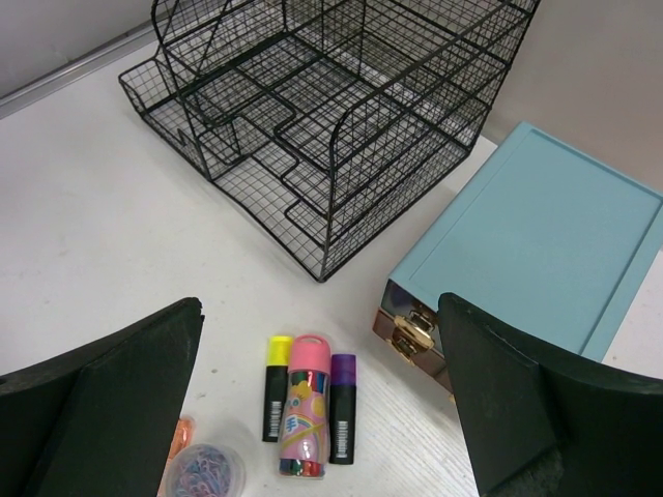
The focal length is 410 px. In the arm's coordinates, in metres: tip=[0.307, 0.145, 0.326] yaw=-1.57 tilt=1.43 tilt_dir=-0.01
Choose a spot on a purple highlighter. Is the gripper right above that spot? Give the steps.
Purple highlighter: pixel (342, 409)
Spot straight below the gripper: (321, 425)
Offset right in the image ~ 0.020 m
Offset up in the image ~ 0.019 m
Image right, in the arm's axes = (cos(yaw), sin(yaw)) = (cos(-1.57), sin(-1.57)) = (0.001, -1.000)
Image up, in the arm's axes = (-sin(yaw), cos(yaw)) = (1.000, 0.001)
Move = offset right * image right + offset up * image up = 0.020 * (0.001, -1.000) + 0.019 * (1.000, 0.001) = (0.019, -0.020) m
Target = tip + move = (0.307, 0.145) + (0.019, -0.020) = (0.326, 0.125) m
Length of the move = sqrt(0.019**2 + (-0.020)**2) = 0.028 m
Lined up (within 0.02 m)? 0.028 >= 0.02, so no
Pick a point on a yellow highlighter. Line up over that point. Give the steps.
Yellow highlighter: pixel (277, 398)
Spot straight below the gripper: (321, 425)
Offset right in the image ~ -0.045 m
Offset up in the image ~ 0.030 m
Image right, in the arm's axes = (cos(yaw), sin(yaw)) = (cos(-1.57), sin(-1.57)) = (0.001, -1.000)
Image up, in the arm's axes = (-sin(yaw), cos(yaw)) = (1.000, 0.001)
Move = offset right * image right + offset up * image up = -0.045 * (0.001, -1.000) + 0.030 * (1.000, 0.001) = (0.030, 0.045) m
Target = tip + move = (0.307, 0.145) + (0.030, 0.045) = (0.337, 0.190) m
Length of the move = sqrt(0.030**2 + 0.045**2) = 0.054 m
Lined up before moving (within 0.02 m)? 0.054 >= 0.02, so no
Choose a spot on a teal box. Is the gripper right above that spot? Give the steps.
Teal box: pixel (549, 238)
Spot straight below the gripper: (321, 425)
Offset right in the image ~ 0.193 m
Offset up in the image ~ 0.128 m
Image right, in the arm's axes = (cos(yaw), sin(yaw)) = (cos(-1.57), sin(-1.57)) = (0.001, -1.000)
Image up, in the arm's axes = (-sin(yaw), cos(yaw)) = (1.000, 0.001)
Move = offset right * image right + offset up * image up = 0.193 * (0.001, -1.000) + 0.128 * (1.000, 0.001) = (0.128, -0.193) m
Target = tip + move = (0.307, 0.145) + (0.128, -0.193) = (0.435, -0.048) m
Length of the move = sqrt(0.128**2 + (-0.193)**2) = 0.232 m
Lined up (within 0.02 m)? 0.232 >= 0.02, so no
